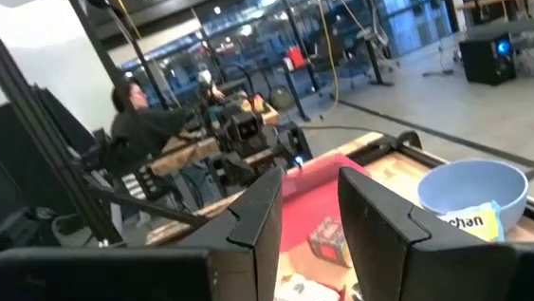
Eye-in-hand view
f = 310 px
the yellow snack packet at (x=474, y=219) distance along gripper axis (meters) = 0.223
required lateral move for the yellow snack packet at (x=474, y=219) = right
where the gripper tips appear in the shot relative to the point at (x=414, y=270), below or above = above
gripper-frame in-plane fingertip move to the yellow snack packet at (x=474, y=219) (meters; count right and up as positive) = [0.221, -0.180]
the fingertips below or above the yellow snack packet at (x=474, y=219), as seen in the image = above
